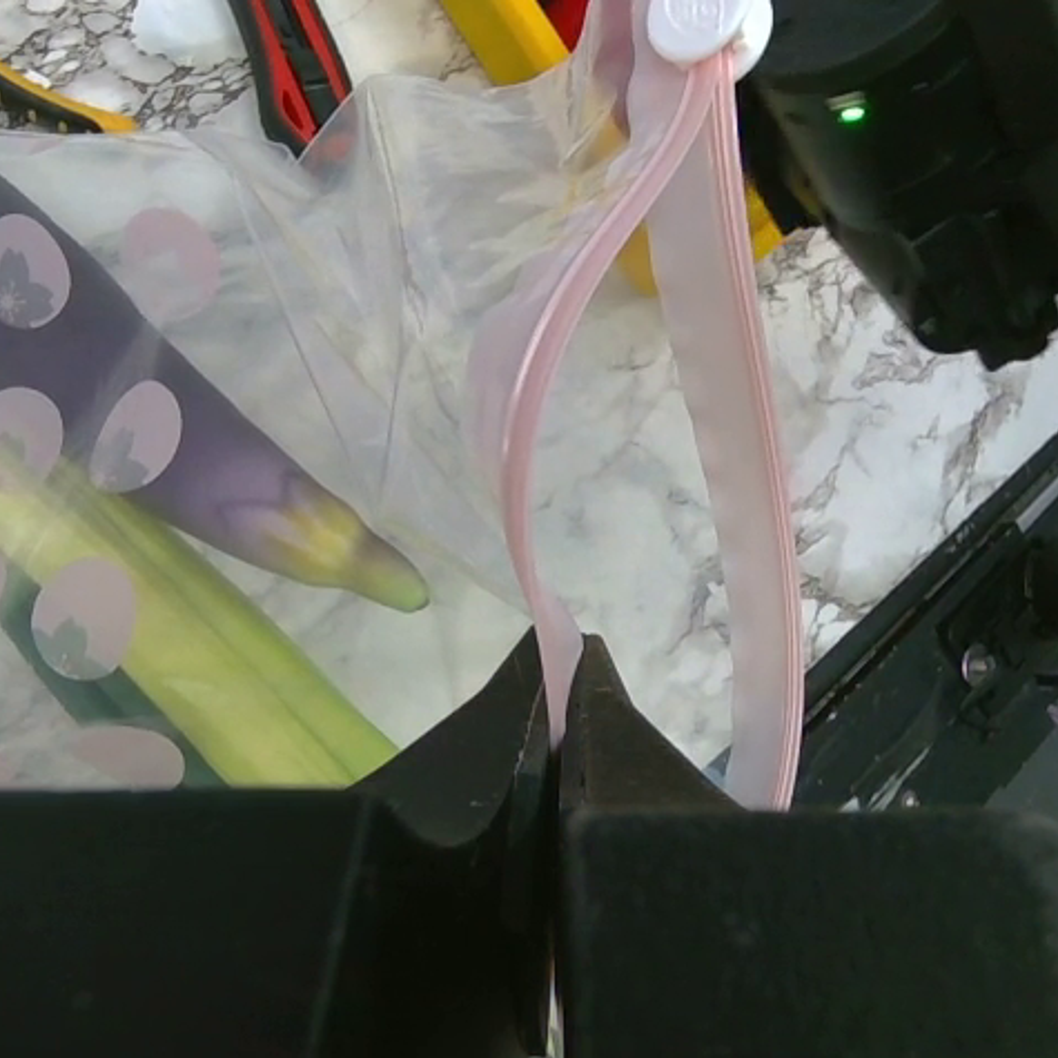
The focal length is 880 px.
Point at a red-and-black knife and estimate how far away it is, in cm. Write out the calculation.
Location: (299, 72)
Edges: (257, 80), (338, 57)
Size in pixels = sqrt((338 - 257)^2 + (80 - 57)^2) = 84 px
True size ≈ 3.5 cm
Distance = focal length * true size / size in pixels = 880 * 3.5 / 84 = 36.7 cm
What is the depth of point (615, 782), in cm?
8.2
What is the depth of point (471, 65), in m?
0.41
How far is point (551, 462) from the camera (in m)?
0.42
